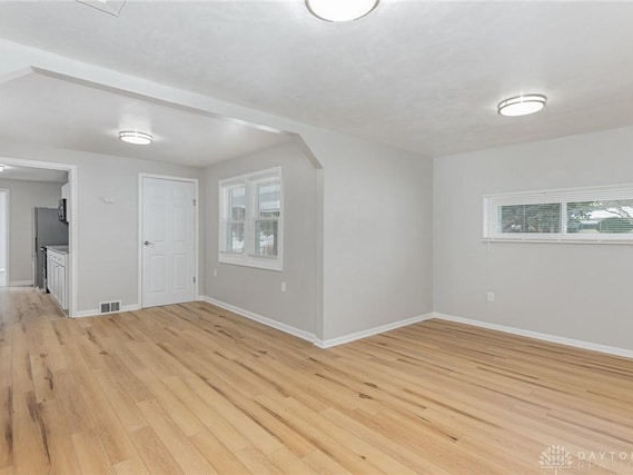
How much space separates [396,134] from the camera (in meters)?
3.90

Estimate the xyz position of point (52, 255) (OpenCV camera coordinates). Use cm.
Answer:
(-467, 32, 593)

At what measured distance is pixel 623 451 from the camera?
2041 mm

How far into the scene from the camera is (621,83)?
8.54 ft

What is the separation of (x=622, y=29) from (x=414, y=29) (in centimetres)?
114

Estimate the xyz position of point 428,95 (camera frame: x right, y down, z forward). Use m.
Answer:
(0.90, -1.15, 2.79)

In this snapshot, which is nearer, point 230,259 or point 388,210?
point 388,210

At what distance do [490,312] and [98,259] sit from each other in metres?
5.58

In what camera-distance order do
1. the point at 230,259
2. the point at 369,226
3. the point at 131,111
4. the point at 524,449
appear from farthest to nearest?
the point at 230,259, the point at 369,226, the point at 131,111, the point at 524,449

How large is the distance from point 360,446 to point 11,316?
542 centimetres

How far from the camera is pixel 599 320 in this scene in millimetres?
3757

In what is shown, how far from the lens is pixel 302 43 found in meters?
2.00

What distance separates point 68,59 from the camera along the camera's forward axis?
2.13m

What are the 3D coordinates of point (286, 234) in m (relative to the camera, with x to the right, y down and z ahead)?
(-0.39, -0.04, 4.40)

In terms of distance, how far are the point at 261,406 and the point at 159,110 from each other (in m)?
2.72

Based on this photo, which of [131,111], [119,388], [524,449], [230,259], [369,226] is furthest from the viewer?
[230,259]

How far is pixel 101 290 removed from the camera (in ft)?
16.5

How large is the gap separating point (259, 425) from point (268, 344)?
1.63 m

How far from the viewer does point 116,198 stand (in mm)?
5169

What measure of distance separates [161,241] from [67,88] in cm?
330

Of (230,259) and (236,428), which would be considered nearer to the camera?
(236,428)

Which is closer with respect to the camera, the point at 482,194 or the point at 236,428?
the point at 236,428

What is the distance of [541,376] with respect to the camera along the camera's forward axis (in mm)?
3059
